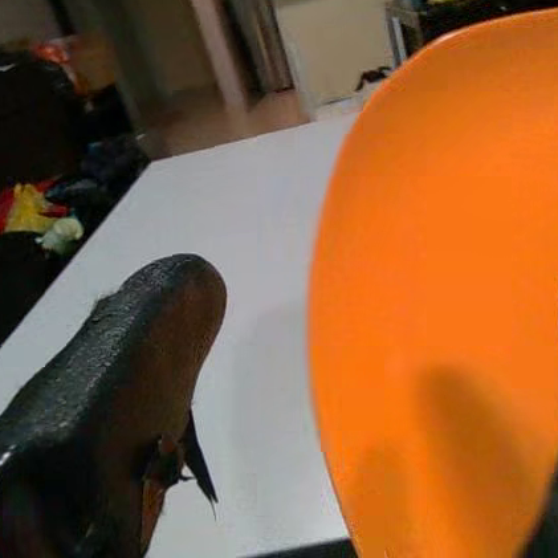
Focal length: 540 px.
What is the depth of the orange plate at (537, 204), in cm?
16.4
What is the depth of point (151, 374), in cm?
7.2
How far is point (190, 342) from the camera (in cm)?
8.8
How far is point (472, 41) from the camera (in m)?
0.181
